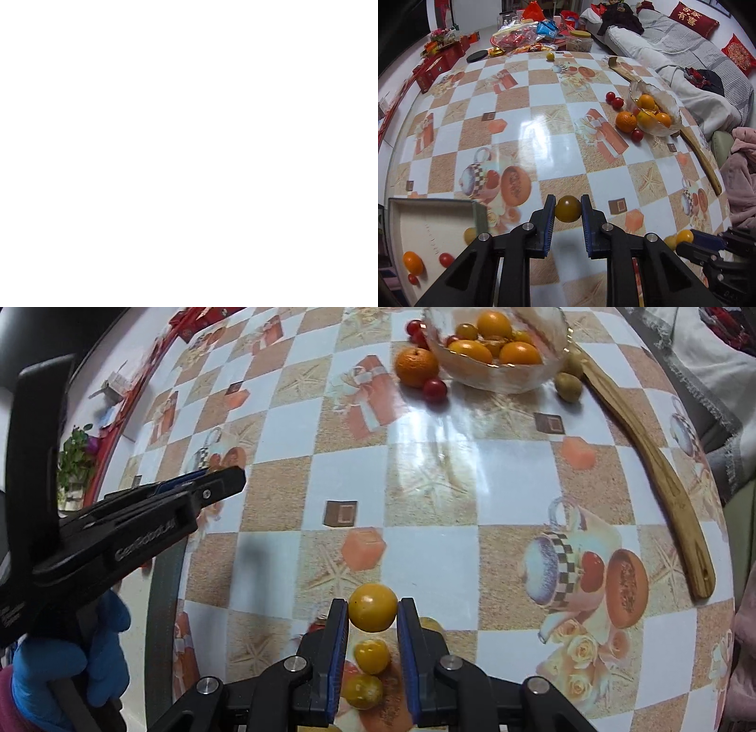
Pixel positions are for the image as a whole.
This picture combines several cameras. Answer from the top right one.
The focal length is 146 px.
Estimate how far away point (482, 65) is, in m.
0.292
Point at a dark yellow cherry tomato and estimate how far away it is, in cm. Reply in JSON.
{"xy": [568, 212], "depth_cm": 10.8}
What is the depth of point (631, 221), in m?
0.169
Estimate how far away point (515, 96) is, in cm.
24.1
